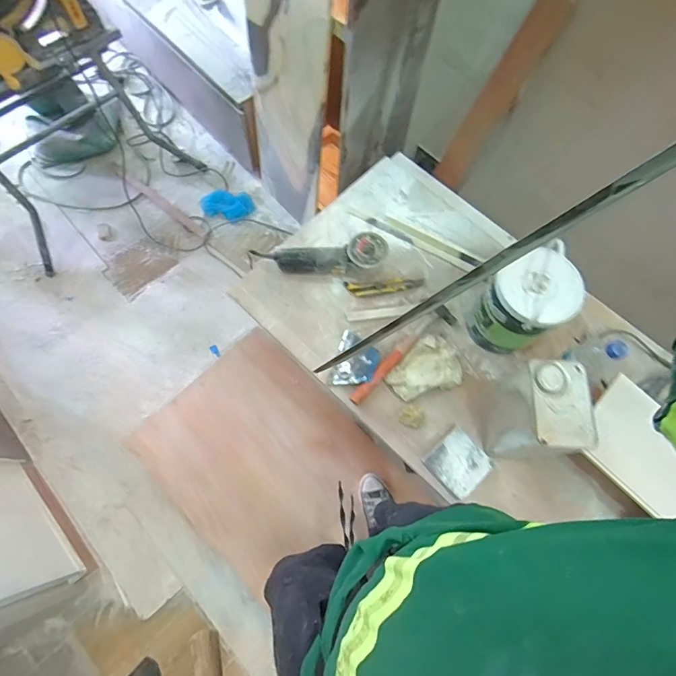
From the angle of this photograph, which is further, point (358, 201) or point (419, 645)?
point (358, 201)

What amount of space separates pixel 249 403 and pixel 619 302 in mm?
1223

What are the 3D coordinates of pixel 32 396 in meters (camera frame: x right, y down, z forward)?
(-1.101, 0.212, 1.494)

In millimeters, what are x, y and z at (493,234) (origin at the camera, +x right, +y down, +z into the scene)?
(423, -282, 1130)

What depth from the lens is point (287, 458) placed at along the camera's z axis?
1.41 metres

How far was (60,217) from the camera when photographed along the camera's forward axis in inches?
68.89

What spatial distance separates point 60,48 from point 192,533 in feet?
5.16

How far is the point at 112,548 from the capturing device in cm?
132.6

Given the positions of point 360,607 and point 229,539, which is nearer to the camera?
point 360,607

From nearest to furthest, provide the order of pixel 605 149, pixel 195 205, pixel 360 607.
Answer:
pixel 360 607 → pixel 605 149 → pixel 195 205

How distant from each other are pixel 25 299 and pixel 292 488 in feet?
4.17

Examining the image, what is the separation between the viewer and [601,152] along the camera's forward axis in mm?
1081

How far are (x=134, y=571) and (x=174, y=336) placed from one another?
80.4 centimetres

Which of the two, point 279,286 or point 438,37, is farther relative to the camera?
point 438,37

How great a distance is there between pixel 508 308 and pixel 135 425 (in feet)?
4.18

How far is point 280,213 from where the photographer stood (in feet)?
5.88

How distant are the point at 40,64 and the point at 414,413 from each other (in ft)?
4.88

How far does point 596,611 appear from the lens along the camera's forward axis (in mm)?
220

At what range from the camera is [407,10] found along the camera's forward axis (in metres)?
1.07

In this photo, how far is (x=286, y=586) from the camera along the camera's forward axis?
2.420ft

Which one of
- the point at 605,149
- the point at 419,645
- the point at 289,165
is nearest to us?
the point at 419,645

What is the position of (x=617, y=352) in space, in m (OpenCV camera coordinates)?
(0.511, 0.027, 0.759)

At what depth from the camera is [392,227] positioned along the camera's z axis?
43.88 inches
